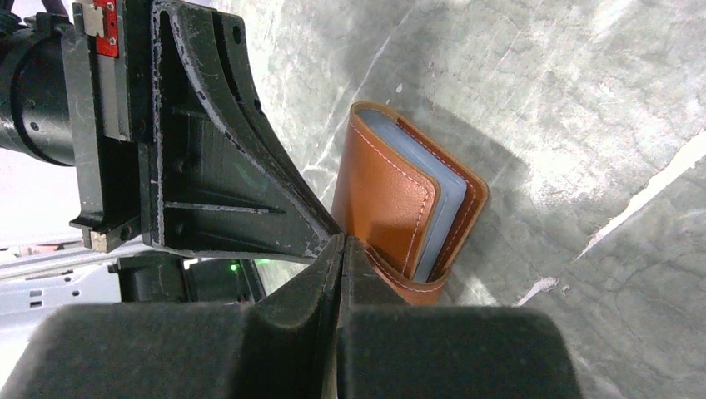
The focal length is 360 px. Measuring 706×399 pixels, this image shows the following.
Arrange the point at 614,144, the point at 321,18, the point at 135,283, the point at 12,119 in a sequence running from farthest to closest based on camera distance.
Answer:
1. the point at 135,283
2. the point at 321,18
3. the point at 12,119
4. the point at 614,144

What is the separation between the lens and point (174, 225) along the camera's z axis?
0.16 meters

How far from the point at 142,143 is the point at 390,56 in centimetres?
11.1

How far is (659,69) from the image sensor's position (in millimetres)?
84

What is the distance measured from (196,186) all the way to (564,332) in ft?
0.49

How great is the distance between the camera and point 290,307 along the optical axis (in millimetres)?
76

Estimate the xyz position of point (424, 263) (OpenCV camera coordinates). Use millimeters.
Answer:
(25, 26, 142)

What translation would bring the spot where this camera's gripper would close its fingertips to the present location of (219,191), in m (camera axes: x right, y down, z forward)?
(-0.056, -0.021, 0.008)

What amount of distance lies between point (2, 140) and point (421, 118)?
6.94 inches

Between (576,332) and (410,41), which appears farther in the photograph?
(410,41)

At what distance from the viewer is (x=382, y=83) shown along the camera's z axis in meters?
0.17

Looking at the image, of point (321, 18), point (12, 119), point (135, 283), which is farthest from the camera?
point (135, 283)

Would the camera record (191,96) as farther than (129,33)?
Yes

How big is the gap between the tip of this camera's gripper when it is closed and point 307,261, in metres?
0.03

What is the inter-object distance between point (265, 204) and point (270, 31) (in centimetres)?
19.5

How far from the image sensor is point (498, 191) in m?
0.13

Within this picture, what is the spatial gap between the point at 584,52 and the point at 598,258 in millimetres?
57

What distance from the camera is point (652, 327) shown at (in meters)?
0.09

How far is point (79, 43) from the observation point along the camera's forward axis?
0.12 m

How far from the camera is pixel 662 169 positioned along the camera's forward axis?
8.6 cm

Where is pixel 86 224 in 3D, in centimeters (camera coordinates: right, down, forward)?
(-10.4, 1.0, 13.7)

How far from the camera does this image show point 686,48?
3.12 inches

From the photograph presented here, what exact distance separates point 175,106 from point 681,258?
0.16 metres

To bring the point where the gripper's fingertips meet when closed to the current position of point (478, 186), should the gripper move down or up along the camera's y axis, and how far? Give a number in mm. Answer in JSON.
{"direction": "up", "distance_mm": 23}

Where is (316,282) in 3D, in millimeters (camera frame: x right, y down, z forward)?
(-11, 22, 93)

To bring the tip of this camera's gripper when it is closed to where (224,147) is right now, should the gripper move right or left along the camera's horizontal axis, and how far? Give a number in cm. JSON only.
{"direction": "left", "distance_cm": 5.0}

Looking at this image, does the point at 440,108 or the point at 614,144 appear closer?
the point at 614,144
